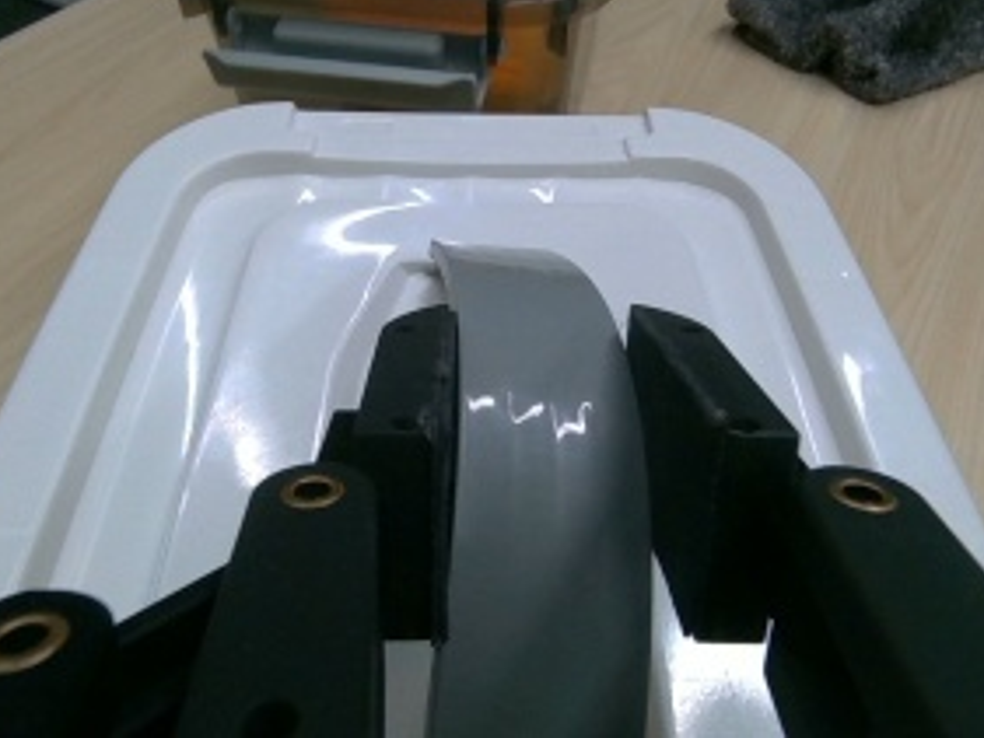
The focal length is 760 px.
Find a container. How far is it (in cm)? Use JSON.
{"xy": [341, 36], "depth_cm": 25.0}
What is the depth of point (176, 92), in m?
0.438
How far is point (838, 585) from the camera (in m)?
0.059
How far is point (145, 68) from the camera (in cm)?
45.7
